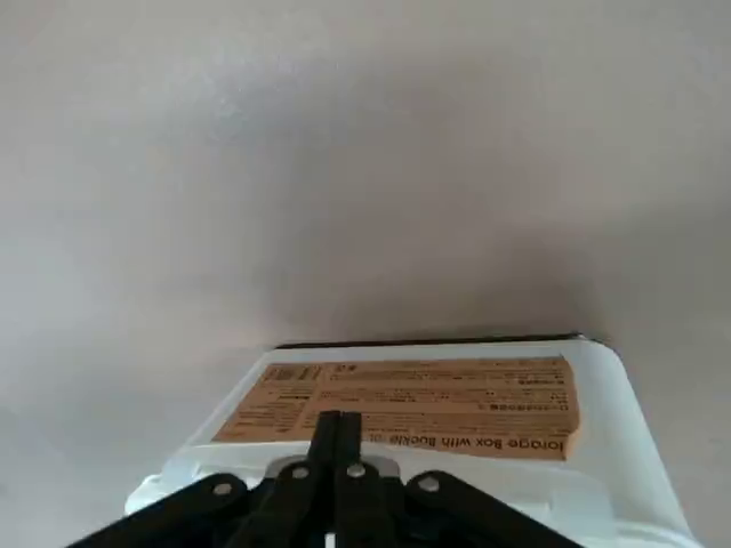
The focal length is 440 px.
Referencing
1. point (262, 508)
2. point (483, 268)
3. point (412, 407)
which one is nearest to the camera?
point (262, 508)

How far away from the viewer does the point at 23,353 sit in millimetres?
364

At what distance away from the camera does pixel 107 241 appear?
27.3 cm

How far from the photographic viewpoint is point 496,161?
7.31 inches

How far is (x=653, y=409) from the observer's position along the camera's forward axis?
0.725 ft

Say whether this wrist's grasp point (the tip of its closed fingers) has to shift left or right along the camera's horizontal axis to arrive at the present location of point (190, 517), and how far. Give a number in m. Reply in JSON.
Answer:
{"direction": "left", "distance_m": 0.029}

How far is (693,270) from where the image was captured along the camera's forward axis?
18.4 cm

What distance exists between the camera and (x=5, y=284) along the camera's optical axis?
325 millimetres

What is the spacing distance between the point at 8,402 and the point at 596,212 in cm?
50.9

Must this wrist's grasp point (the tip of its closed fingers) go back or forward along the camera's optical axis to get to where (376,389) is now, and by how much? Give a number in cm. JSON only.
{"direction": "forward", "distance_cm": 5.2}

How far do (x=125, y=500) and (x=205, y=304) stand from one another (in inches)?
11.93

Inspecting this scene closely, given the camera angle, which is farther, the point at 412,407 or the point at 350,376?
the point at 350,376

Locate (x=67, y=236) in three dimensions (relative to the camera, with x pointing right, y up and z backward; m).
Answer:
(-0.192, 0.025, -0.282)

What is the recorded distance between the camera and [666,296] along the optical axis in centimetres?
19.2

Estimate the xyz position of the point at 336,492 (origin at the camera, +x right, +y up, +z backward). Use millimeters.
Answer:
(-7, -49, -100)

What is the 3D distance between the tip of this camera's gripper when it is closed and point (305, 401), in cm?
5.7

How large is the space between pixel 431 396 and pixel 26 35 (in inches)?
10.40

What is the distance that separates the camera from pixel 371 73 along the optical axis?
0.183 m

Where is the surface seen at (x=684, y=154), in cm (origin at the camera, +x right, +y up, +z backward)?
(12.0, 4.6, -16.5)

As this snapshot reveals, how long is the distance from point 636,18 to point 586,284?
0.105 m

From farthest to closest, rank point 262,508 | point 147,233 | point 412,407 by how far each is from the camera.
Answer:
point 147,233, point 412,407, point 262,508

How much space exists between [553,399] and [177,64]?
0.223 m

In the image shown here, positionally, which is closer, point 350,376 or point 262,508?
point 262,508

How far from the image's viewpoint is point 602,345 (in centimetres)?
20.9

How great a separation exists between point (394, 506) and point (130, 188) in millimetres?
227

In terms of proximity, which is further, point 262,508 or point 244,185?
point 244,185

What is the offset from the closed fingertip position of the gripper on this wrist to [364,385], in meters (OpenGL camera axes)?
(0.008, 0.002, -0.058)
